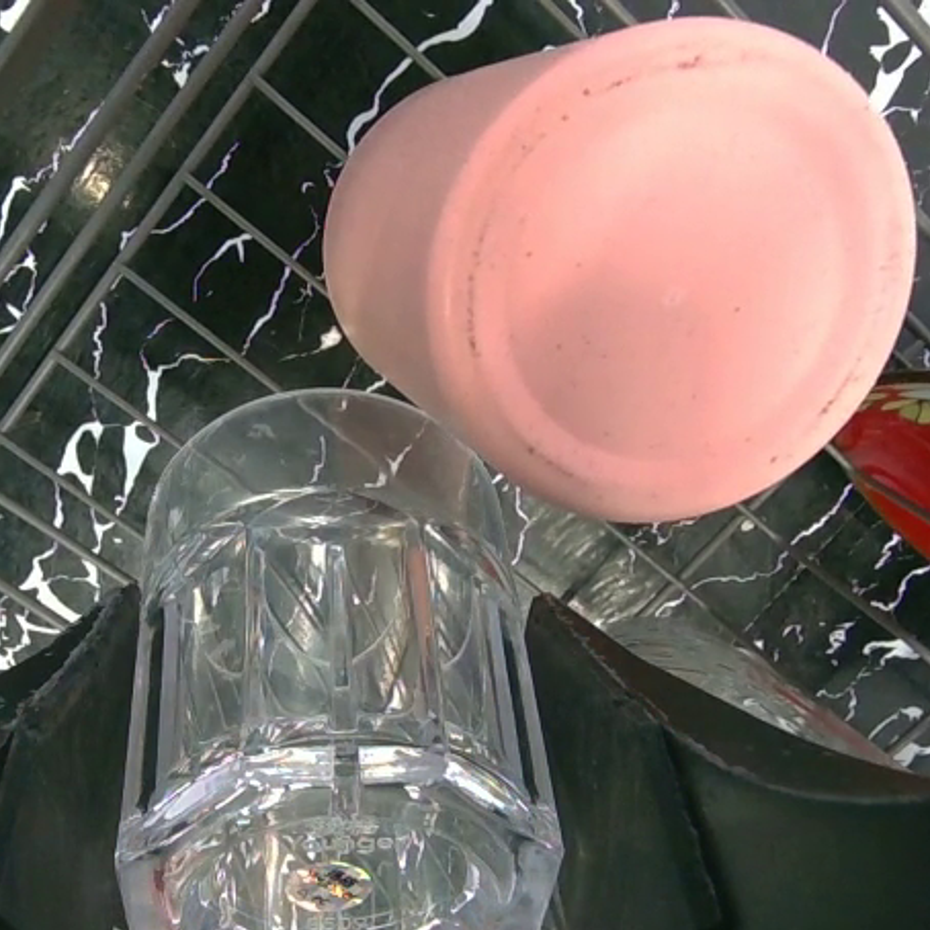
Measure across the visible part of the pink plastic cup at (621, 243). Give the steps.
Actual size ≈ 6.0 cm
Opposite edges: (567, 43), (694, 514)
Apparent size = √((694 - 567)² + (514 - 43)²) = 488 px
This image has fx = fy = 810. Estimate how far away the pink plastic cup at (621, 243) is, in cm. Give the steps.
Distance = focal length · actual size / apparent size = 810 · 6.0 / 488 = 10.0 cm
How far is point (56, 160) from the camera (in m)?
0.228
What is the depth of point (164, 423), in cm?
25.3
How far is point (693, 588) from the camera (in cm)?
28.0
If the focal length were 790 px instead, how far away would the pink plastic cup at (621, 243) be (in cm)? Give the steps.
Distance = focal length · actual size / apparent size = 790 · 6.0 / 488 = 9.7 cm
